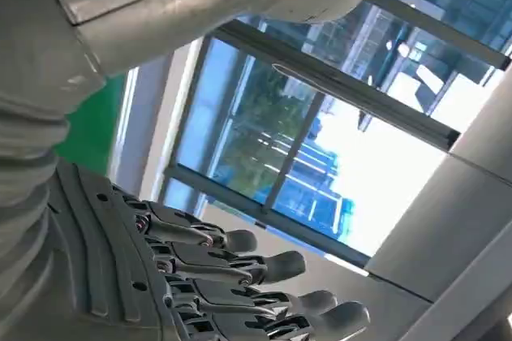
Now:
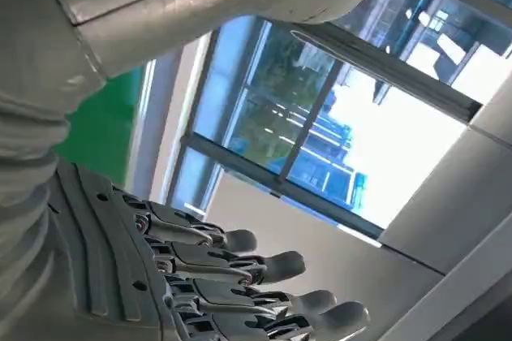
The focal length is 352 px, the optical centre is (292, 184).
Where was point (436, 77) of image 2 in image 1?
[417, 106]
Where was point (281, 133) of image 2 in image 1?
[267, 162]
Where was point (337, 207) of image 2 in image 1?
[323, 236]
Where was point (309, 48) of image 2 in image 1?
[293, 79]
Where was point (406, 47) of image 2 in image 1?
[388, 77]
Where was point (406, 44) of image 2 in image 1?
[387, 74]
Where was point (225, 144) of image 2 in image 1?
[210, 174]
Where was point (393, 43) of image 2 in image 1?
[375, 73]
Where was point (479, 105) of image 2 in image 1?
[458, 134]
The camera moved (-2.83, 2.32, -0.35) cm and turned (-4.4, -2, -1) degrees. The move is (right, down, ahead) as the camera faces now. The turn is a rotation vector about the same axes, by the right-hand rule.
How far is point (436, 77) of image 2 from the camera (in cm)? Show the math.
In image 1: (417, 106)
Lens distortion: small
Corrected for the turn = (417, 106) rotated by (4.4, 2, 1) degrees = (435, 78)
Shift in x = 435 - 436 = -1 px, too small to triangulate
Estimated depth: about 277.0 cm
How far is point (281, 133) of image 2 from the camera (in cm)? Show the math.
In image 1: (267, 162)
Lens distortion: small
Corrected for the turn = (267, 162) rotated by (4.4, 2, 1) degrees = (280, 134)
Shift in x = 280 - 281 = -1 px, too small to triangulate
Estimated depth: about 333.2 cm
